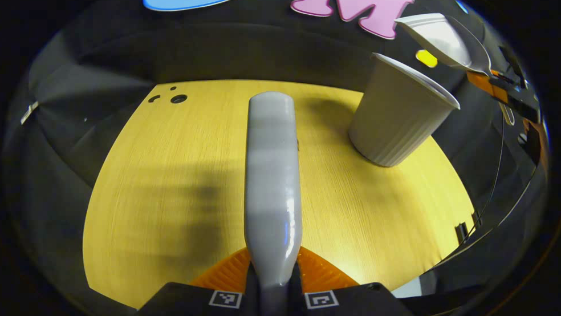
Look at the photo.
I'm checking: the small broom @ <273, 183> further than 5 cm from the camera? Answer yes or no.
Yes
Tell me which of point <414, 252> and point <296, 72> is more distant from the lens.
Point <296, 72>
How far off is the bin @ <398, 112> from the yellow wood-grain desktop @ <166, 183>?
Approximately 48.1 cm
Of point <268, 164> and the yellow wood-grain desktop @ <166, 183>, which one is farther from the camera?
The yellow wood-grain desktop @ <166, 183>
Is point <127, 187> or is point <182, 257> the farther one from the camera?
Point <127, 187>
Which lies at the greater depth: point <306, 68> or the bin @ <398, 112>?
Point <306, 68>
